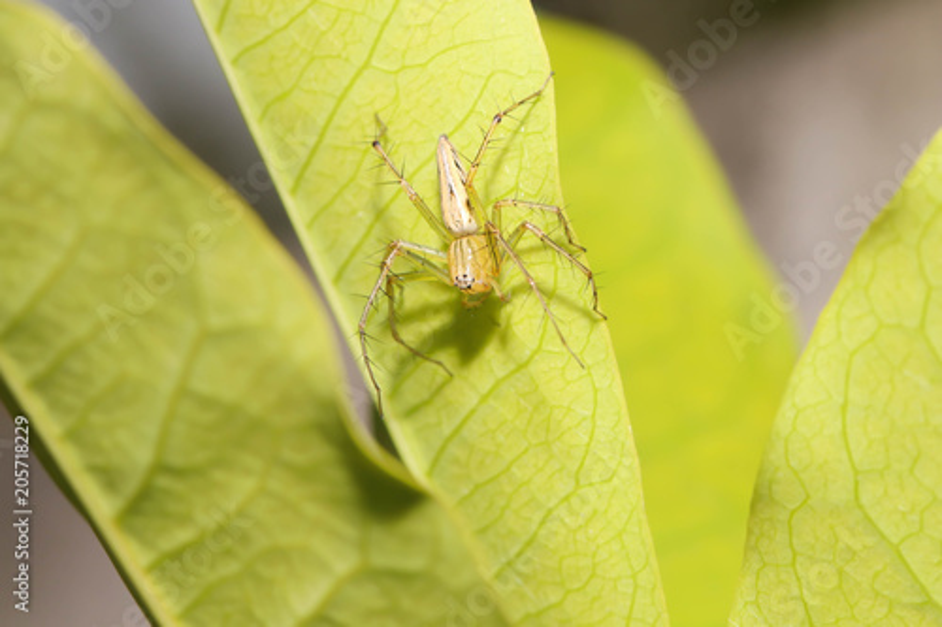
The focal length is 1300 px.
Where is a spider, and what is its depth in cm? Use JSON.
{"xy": [466, 241], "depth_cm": 6.8}
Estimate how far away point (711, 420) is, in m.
0.060
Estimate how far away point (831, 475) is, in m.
0.047
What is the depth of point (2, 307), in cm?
4.5
